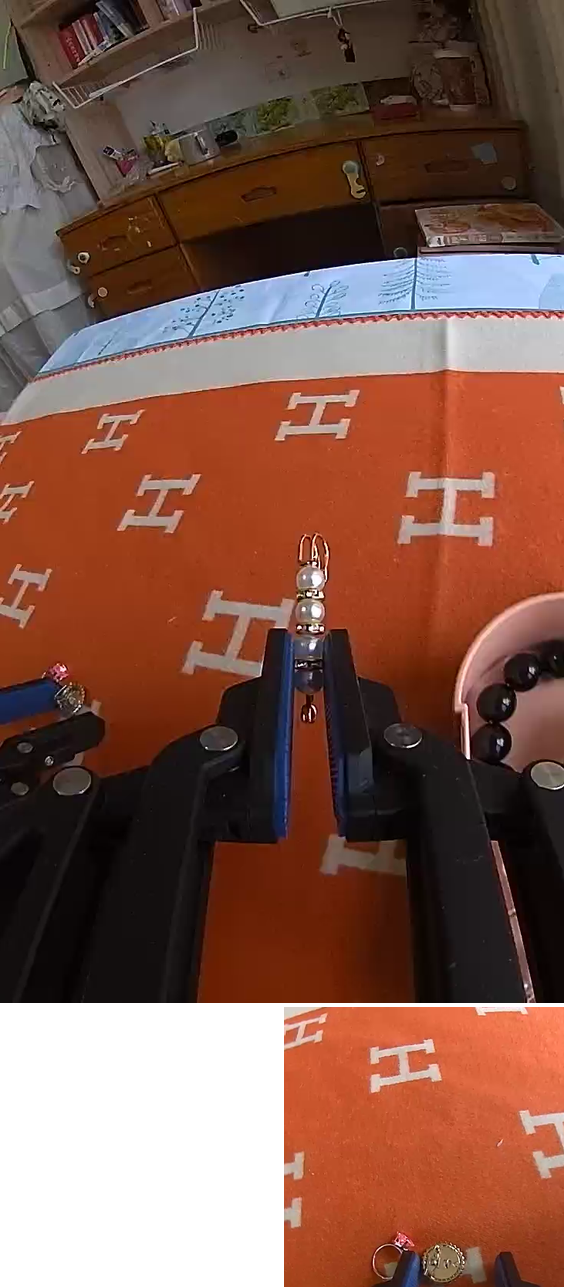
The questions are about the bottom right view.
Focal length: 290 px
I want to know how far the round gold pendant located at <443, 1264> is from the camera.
120 millimeters.
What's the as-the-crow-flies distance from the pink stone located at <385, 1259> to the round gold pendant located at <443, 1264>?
28 millimeters.
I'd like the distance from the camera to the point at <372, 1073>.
187 millimeters.
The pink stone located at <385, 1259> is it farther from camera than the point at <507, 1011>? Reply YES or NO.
NO.
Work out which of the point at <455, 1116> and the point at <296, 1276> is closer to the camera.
The point at <296, 1276>.
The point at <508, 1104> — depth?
167 millimeters.
